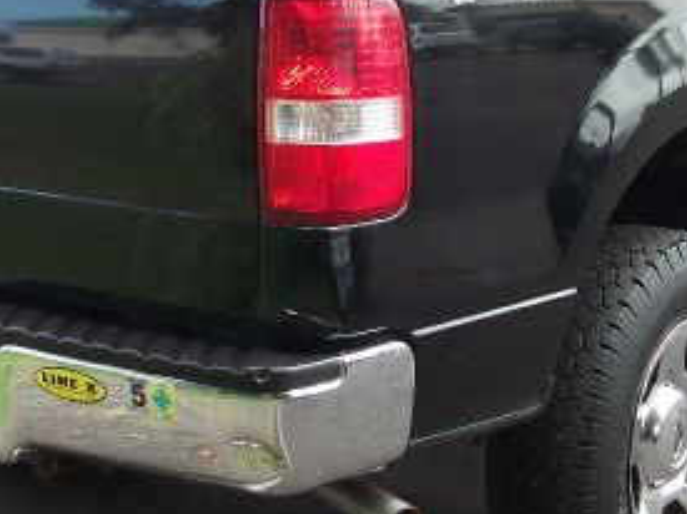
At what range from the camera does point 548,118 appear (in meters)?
2.83

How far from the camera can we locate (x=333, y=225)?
252cm

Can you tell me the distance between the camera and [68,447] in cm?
270

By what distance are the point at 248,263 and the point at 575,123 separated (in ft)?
2.36

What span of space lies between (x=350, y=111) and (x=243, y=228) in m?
0.27

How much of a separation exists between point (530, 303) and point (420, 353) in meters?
0.30

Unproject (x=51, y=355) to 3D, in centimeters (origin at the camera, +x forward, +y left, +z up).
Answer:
(269, 50, -17)

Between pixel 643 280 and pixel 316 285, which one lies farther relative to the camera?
pixel 643 280

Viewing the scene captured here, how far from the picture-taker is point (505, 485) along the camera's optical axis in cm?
310

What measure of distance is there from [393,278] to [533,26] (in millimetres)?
556

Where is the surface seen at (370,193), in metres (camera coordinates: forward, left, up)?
(2.55, -0.05, 0.11)

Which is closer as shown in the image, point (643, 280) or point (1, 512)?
point (643, 280)

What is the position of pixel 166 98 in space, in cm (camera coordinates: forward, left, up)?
(262, 30, 27)

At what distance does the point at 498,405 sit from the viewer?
9.36ft

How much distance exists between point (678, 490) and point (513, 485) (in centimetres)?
47

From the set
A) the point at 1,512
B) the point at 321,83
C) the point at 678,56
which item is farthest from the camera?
the point at 1,512

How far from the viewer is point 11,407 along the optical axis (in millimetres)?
2755

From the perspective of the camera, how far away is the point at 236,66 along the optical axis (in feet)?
8.31

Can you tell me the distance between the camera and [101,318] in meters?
2.82

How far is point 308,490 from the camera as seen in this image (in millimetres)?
2564

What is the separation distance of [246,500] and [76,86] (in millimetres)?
1770

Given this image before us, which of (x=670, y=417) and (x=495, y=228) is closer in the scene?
(x=495, y=228)

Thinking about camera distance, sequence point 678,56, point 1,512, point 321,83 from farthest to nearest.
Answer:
1. point 1,512
2. point 678,56
3. point 321,83
